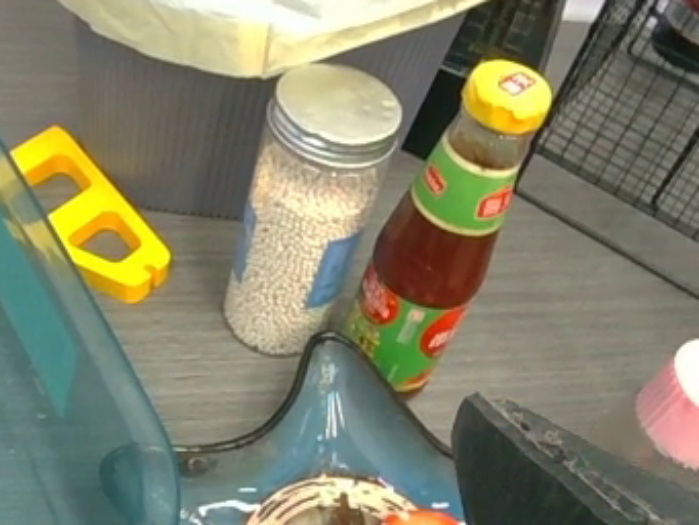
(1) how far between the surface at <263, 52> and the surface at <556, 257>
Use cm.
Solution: 28 cm
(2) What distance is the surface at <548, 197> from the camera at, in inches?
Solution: 25 in
